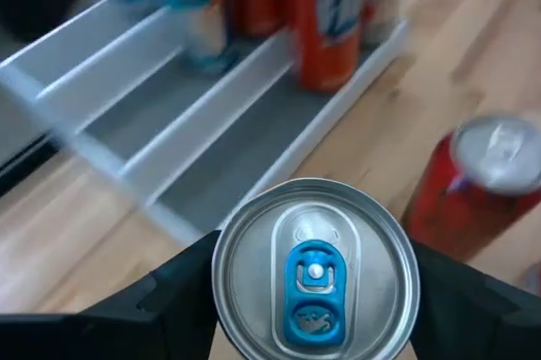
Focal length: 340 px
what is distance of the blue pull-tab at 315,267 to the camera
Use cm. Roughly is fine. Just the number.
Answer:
8
